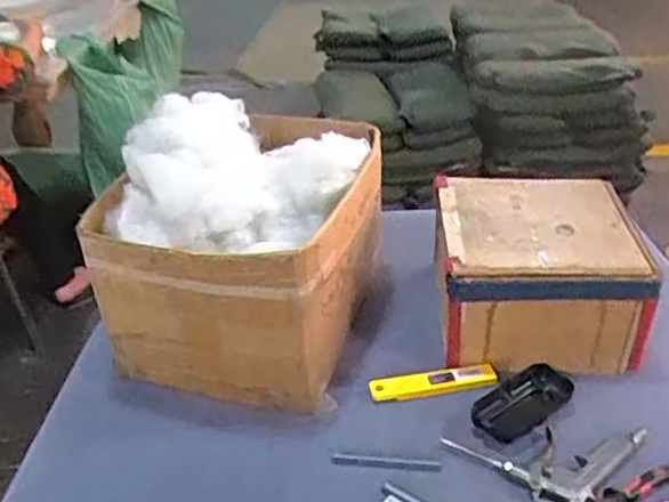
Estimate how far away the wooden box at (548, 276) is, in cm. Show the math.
Opposite edges: (437, 275), (661, 275)
Physical size ≈ 25.4 cm
Apparent size = 661 − 437 = 224 px
Focal length ≈ 700 px
Depth = focal length × physical size ÷ apparent size = 700 × 25.4 ÷ 224 = 79.4 cm
